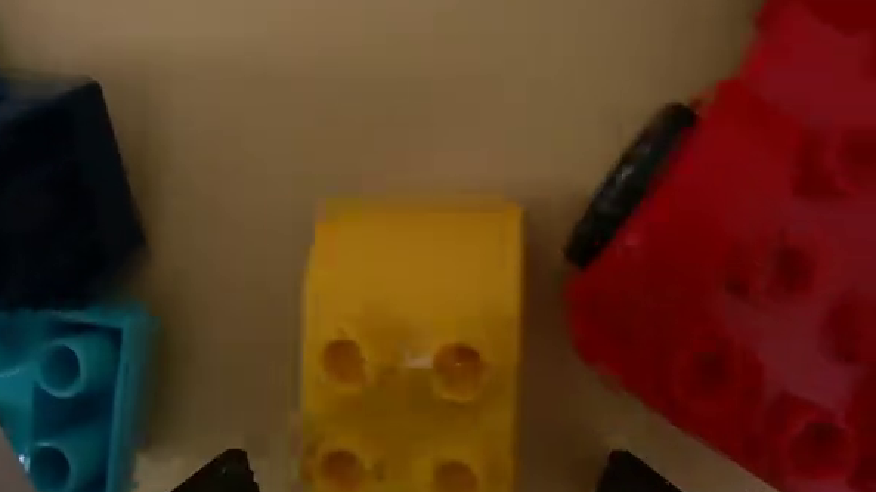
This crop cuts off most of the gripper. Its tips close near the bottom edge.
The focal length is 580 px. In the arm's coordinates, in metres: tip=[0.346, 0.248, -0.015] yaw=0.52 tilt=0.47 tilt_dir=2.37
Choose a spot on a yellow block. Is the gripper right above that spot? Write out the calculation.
Yellow block: at (412, 430)
Where the gripper would land: (424, 483)
Error right in the picture ≈ 0.000 m
Error up in the picture ≈ 0.013 m
Picture right, in the arm's axes = (cos(yaw), sin(yaw)) = (cos(0.52), sin(0.52)) = (0.868, 0.497)
Picture up, in the arm's axes = (-sin(yaw), cos(yaw)) = (-0.497, 0.868)
Move = error right · picture right + error up · picture up = 0.000 · (0.868, 0.497) + 0.013 · (-0.497, 0.868) = (-0.006, 0.011) m
Goal = tip + move = (0.346, 0.248) + (-0.006, 0.011) = (0.340, 0.259) m
Distance to move = √((-0.006)² + 0.011²) = 0.013 m
Lined up (within 0.02 m)? 0.013 < 0.02, so yes
